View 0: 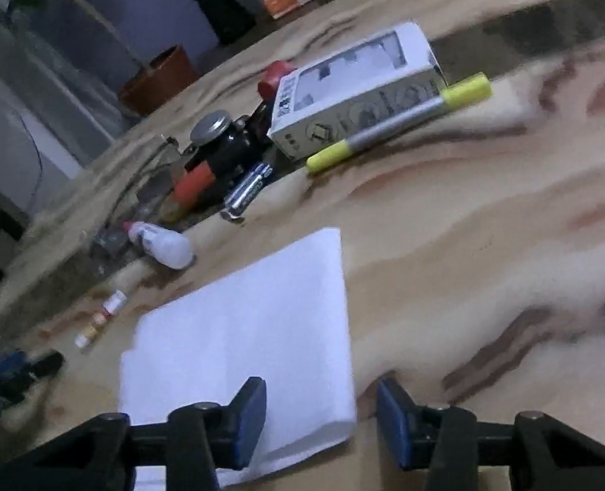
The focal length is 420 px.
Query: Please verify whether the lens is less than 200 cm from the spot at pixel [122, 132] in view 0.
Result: yes
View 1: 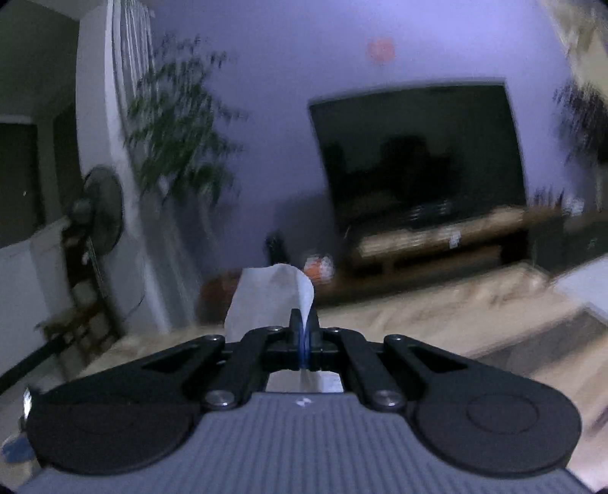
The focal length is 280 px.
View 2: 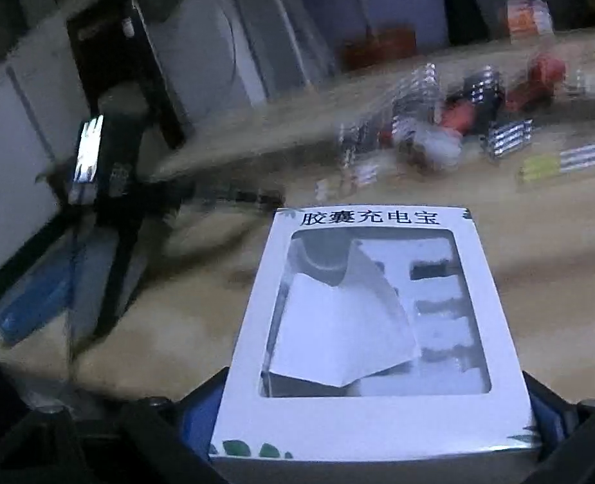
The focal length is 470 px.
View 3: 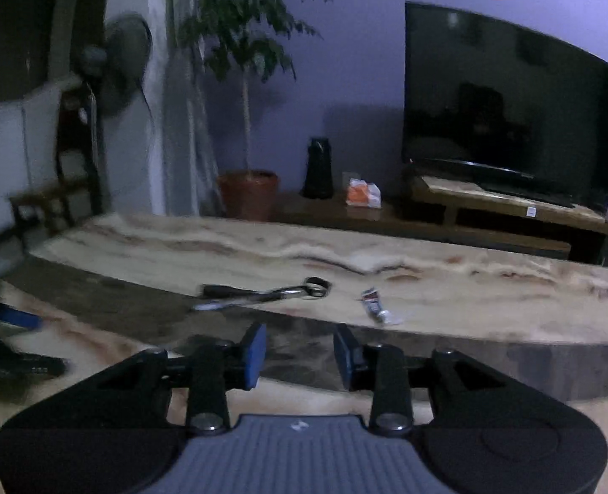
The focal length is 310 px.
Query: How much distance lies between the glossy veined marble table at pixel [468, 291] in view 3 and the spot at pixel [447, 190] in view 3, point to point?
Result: approximately 67.1 cm
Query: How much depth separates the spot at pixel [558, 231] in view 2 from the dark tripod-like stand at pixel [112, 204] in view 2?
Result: approximately 9.7 cm
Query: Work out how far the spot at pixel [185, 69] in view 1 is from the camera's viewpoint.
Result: approximately 112.2 cm
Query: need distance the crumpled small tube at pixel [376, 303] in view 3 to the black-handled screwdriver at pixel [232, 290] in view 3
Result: approximately 18.0 cm
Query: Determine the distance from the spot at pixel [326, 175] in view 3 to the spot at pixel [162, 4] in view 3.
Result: approximately 109.7 cm
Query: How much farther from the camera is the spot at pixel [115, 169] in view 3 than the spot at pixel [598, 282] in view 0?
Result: 108.7 cm
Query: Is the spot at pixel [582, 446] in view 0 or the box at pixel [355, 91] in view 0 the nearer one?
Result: the spot at pixel [582, 446] in view 0
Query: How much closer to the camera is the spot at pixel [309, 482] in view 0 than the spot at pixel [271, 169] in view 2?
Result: 41.6 cm
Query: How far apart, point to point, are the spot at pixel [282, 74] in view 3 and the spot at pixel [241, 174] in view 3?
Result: approximately 55.6 cm
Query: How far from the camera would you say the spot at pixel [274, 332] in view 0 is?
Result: approximately 19.8 cm
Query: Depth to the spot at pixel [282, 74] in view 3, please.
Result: approximately 137.4 cm
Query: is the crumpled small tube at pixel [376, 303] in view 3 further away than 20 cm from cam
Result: yes
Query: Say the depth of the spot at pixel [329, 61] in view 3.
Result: approximately 130.2 cm
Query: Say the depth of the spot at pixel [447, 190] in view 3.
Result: approximately 97.0 cm
